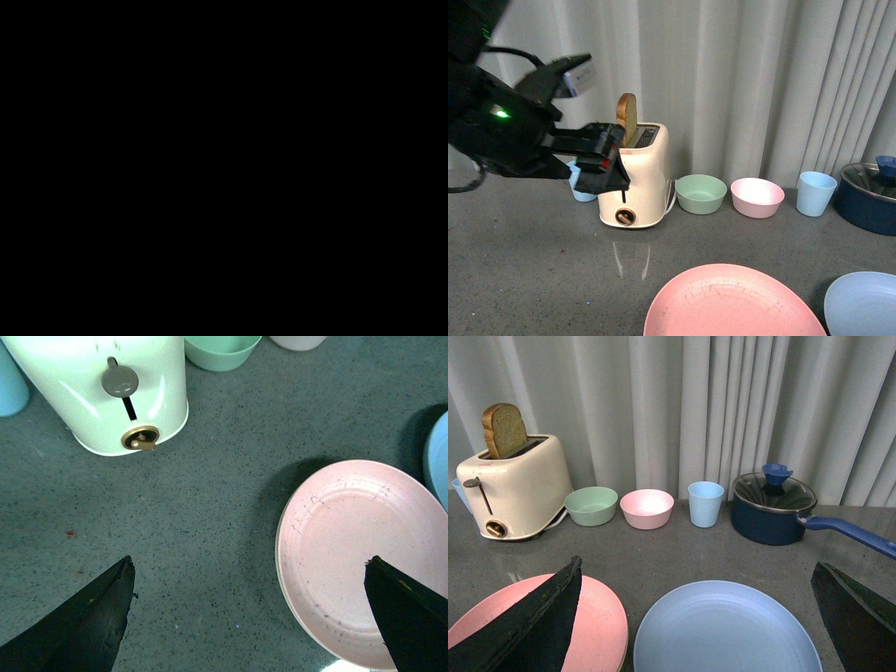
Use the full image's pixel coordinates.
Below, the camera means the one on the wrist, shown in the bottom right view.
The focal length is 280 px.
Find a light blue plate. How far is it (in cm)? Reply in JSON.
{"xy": [724, 630], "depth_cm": 38.7}
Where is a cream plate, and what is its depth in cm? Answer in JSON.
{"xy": [623, 653], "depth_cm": 33.3}
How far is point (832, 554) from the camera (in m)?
0.538
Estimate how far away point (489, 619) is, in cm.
37.4
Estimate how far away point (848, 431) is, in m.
0.615
